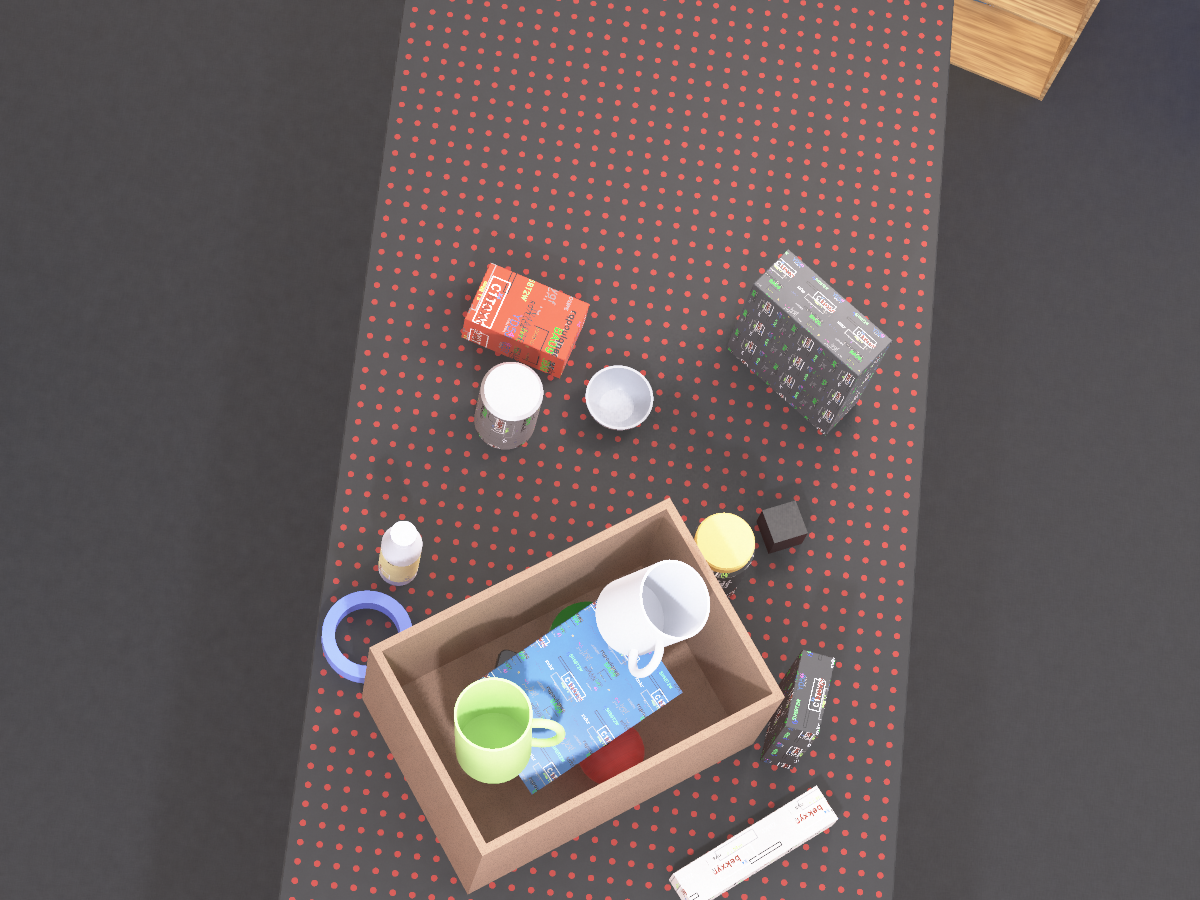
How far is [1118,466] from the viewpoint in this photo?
4430mm

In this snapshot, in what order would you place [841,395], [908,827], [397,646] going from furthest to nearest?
[908,827]
[841,395]
[397,646]

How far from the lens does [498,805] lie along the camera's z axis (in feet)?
11.161

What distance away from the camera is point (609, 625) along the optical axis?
128.97 inches

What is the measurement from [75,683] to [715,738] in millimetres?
1228

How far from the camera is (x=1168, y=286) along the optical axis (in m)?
4.538

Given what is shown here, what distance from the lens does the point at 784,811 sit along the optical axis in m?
3.401

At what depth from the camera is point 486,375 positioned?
3.462 m

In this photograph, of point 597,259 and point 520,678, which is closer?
point 520,678

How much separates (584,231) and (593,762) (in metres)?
0.691

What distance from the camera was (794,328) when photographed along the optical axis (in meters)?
3.438

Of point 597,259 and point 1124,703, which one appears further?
point 1124,703

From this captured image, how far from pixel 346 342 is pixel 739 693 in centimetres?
119.4

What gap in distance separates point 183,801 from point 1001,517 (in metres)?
1.268

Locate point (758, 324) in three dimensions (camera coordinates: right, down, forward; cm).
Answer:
(18.8, -14.9, 350.3)

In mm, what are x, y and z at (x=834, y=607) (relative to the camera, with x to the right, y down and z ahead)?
(280, 188, 3531)

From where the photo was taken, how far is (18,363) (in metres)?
4.287

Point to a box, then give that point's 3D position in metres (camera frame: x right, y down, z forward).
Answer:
(524, 320), at (-0.090, -0.155, 3.540)

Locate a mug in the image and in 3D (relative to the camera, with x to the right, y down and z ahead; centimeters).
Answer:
(652,611), at (5.9, 18.2, 333.2)
